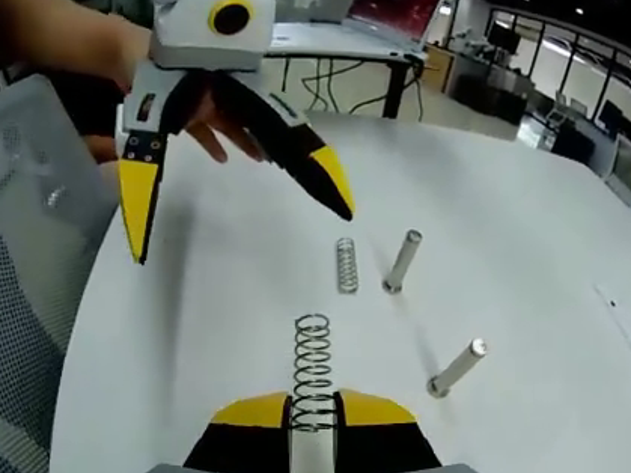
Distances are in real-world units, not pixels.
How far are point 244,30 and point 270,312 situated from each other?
19.1 cm

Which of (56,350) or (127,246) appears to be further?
(127,246)

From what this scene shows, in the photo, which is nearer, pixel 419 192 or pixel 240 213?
pixel 240 213

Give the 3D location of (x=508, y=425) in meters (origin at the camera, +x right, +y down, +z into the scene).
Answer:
(0.141, 0.132, 0.169)

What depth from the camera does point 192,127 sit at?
23.3 centimetres

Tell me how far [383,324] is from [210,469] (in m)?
0.187

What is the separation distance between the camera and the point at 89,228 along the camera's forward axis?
253 millimetres

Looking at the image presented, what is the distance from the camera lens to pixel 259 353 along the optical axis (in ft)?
0.646

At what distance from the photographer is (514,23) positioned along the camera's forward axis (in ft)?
13.277

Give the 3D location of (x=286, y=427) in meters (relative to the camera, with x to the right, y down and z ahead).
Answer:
(-0.008, 0.055, 0.080)

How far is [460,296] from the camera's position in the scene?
260mm

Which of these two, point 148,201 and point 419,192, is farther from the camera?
point 419,192

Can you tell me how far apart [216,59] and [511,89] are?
5485 millimetres

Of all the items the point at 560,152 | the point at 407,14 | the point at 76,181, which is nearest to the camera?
the point at 76,181

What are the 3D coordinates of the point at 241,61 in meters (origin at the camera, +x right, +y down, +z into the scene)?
(-0.048, -0.118, 0.186)

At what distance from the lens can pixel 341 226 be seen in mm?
310

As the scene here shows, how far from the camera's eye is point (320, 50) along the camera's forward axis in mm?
390

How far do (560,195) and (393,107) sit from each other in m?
0.413

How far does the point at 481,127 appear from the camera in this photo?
3521 millimetres

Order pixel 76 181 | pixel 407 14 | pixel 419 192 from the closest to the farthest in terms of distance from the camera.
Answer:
pixel 76 181 → pixel 419 192 → pixel 407 14

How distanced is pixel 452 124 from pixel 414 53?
3378 mm

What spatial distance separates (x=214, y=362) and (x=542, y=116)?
589.2 centimetres

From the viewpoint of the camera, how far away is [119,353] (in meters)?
0.175
